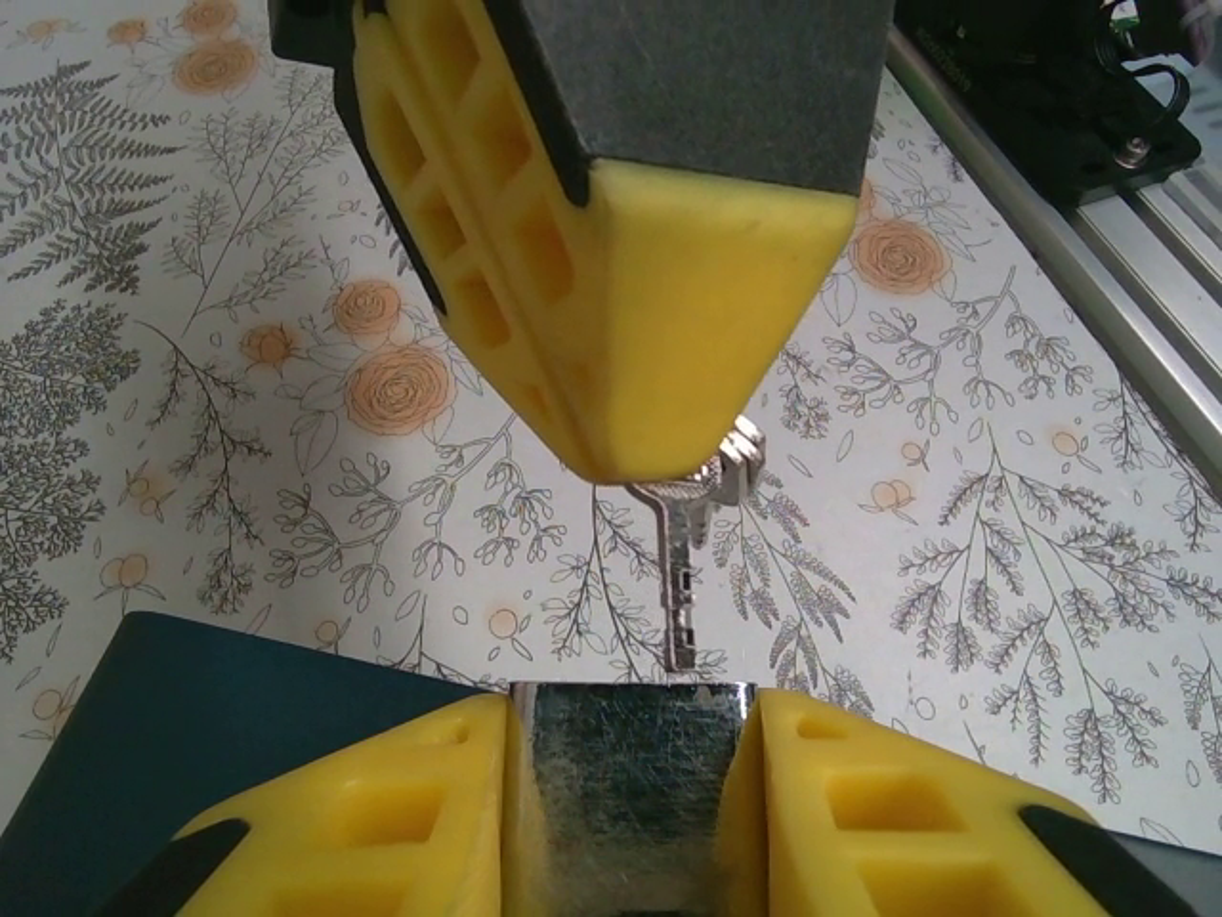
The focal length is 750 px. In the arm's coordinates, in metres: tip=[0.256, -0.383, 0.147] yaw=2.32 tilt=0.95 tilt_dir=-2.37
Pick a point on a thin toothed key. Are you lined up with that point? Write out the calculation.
Thin toothed key: pixel (682, 575)
Spot straight below the gripper: (631, 732)
Error right in the image ≈ 0.006 m
Error up in the image ≈ 0.017 m
Image right, in the arm's axes = (cos(yaw), sin(yaw)) = (cos(2.32), sin(2.32)) = (-0.681, 0.732)
Image up, in the arm's axes = (-sin(yaw), cos(yaw)) = (-0.732, -0.681)
Move = error right · image right + error up · image up = 0.006 · (-0.681, 0.732) + 0.017 · (-0.732, -0.681) = (-0.017, -0.007) m
New position = tip + move = (0.256, -0.383) + (-0.017, -0.007) = (0.239, -0.390) m
Distance to move = √((-0.017)² + (-0.007)²) = 0.018 m
Lined up (within 0.02 m)? 0.018 < 0.02, so yes
